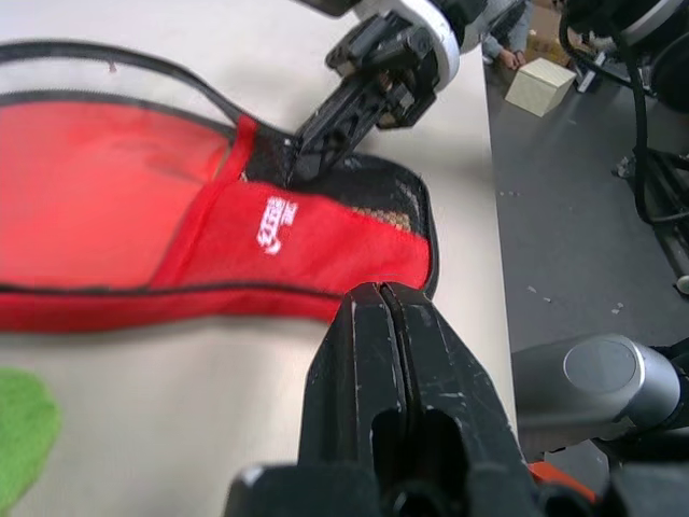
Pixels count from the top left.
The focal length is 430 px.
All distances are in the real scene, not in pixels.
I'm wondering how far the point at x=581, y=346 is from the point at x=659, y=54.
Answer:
239 mm
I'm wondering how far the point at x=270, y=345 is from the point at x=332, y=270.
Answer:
44 mm
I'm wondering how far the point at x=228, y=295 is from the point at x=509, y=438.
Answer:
145 mm
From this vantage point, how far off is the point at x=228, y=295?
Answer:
184 mm
